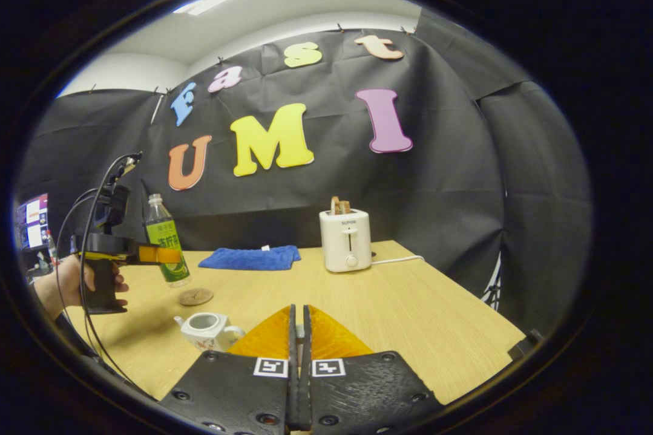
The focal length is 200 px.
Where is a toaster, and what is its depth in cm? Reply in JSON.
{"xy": [345, 228], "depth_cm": 49.1}
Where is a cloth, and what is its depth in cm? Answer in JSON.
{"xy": [275, 258], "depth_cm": 68.2}
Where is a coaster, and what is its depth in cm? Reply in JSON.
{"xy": [196, 296], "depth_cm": 41.1}
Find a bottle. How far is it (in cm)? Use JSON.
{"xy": [159, 225], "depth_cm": 29.9}
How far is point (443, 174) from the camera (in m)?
0.576
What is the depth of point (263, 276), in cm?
55.1
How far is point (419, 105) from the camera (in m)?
0.521
